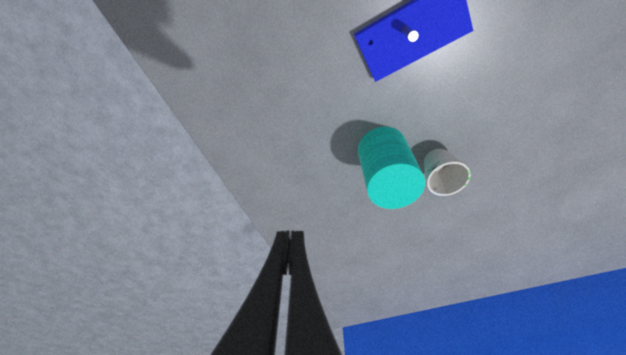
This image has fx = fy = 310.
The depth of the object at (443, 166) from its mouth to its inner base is 1.4 in.
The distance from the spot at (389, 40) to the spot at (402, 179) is 5.2 in.
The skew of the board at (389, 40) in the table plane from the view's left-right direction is 29°.
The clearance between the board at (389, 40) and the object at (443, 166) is 4.4 in.
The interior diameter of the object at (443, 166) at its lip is 1.7 in.
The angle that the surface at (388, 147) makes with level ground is 90°.
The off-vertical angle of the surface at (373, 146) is 0°.
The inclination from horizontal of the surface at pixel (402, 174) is 0°.
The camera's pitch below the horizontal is 54°.
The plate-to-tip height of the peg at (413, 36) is 1.0 in.
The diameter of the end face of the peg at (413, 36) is 0.3 in.
